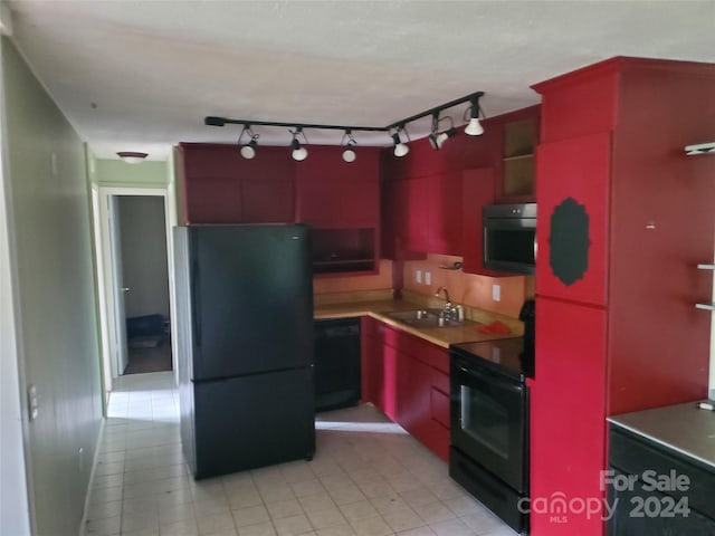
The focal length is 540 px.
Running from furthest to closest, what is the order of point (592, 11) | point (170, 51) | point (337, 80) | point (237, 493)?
point (237, 493), point (337, 80), point (170, 51), point (592, 11)

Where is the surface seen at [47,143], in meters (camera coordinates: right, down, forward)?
(-1.43, -0.57, 2.47)

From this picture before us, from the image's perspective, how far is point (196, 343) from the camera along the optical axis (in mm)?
3383

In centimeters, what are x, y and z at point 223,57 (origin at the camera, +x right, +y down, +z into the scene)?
(-51, -80, 203)

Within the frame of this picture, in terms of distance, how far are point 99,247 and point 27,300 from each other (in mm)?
3603

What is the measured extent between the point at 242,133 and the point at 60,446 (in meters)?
2.26

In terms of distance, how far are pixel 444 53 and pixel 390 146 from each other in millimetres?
2679

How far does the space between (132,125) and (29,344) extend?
198 centimetres

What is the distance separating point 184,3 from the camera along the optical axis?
1.52m

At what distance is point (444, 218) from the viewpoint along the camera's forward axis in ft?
12.9

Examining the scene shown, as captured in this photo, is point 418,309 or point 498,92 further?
point 418,309

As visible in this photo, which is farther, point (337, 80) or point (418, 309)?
point (418, 309)

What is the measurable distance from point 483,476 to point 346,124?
231 centimetres

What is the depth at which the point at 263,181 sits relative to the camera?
14.5ft

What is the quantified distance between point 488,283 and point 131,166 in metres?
3.76

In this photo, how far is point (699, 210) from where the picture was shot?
2311 mm

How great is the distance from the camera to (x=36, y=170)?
84.5 inches

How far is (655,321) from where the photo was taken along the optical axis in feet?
7.48

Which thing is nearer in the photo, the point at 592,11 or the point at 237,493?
the point at 592,11

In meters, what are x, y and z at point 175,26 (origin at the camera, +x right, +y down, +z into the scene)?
(-0.57, -0.76, 1.69)

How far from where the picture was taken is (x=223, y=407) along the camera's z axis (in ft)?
11.4

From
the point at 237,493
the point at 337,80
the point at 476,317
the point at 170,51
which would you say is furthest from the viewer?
the point at 476,317

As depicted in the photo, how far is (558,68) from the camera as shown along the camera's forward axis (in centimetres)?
223
